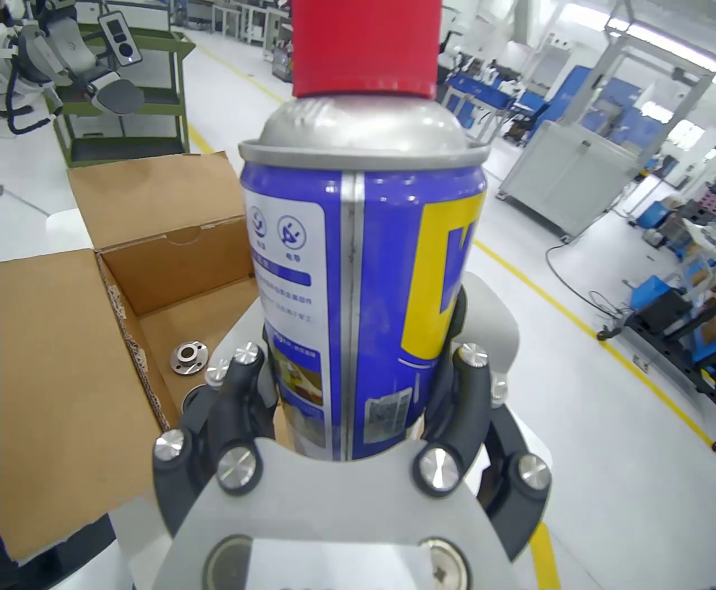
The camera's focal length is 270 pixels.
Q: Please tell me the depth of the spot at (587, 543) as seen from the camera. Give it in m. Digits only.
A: 0.890
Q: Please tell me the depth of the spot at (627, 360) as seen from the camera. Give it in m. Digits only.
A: 1.648
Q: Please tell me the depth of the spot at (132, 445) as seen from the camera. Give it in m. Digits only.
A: 0.221
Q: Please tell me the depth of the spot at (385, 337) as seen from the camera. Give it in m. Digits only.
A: 0.073
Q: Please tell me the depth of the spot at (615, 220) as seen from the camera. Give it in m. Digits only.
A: 3.860
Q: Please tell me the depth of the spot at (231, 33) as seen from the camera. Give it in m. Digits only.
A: 4.942
